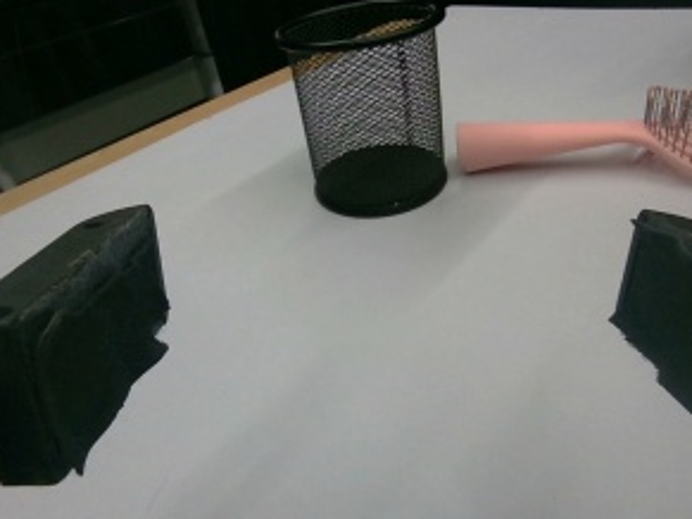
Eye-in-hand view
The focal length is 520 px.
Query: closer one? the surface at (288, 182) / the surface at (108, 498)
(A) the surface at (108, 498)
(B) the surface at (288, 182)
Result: (A)
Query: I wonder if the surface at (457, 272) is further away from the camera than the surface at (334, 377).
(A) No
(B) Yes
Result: (B)
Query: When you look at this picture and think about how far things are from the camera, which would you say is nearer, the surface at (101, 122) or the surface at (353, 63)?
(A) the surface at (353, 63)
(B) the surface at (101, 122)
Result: (A)
